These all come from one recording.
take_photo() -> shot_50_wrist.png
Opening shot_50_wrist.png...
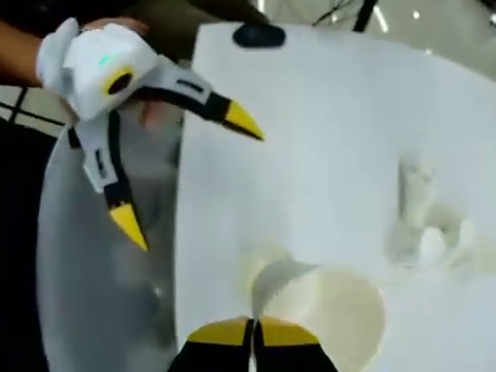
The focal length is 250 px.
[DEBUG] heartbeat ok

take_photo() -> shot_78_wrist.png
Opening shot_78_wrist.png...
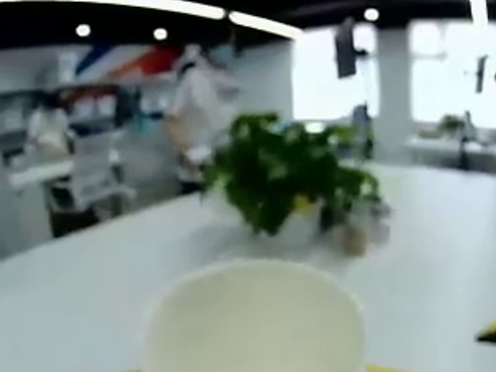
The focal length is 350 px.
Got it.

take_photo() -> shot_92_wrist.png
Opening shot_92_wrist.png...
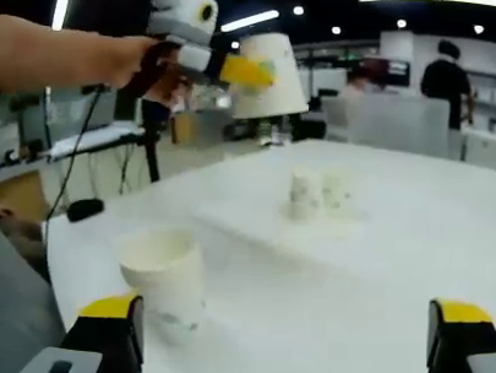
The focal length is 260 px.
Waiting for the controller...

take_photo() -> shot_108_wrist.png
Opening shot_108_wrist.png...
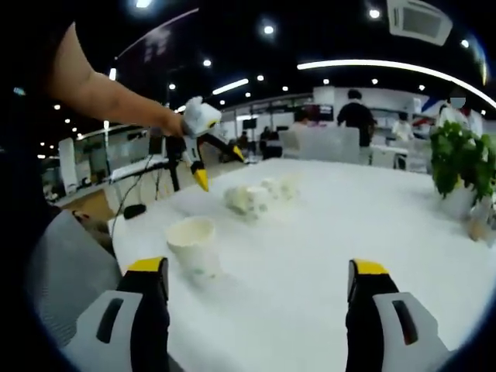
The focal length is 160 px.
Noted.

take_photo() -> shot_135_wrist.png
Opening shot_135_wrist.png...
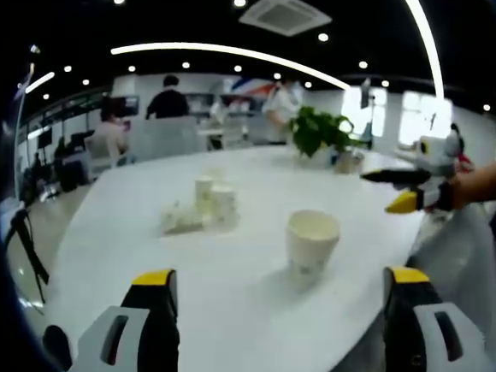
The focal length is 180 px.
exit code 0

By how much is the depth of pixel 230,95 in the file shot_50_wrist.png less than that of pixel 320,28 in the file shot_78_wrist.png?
5.021 meters
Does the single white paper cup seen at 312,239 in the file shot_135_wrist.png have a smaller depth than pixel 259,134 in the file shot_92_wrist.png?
yes
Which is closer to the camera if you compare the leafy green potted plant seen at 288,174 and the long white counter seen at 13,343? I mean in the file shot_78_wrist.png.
the long white counter
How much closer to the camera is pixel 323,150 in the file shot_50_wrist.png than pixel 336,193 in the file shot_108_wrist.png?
0.153 meters
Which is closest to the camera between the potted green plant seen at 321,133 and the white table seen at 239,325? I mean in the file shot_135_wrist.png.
the white table
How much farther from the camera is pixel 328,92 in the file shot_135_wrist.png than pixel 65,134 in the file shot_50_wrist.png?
5.233 meters
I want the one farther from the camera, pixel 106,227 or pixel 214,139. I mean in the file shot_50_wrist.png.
pixel 214,139
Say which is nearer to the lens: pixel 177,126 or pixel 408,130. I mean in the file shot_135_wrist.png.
pixel 177,126
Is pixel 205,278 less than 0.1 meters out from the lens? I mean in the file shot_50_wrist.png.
no
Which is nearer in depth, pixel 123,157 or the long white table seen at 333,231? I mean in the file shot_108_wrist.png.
the long white table seen at 333,231
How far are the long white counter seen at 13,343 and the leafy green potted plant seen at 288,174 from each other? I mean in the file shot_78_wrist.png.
0.598 meters
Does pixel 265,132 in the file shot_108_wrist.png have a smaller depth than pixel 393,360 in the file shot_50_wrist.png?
no
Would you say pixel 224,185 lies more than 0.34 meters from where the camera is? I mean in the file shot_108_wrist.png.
yes
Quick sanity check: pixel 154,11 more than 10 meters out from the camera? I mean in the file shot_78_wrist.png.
no
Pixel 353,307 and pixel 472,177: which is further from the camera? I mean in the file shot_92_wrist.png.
pixel 472,177
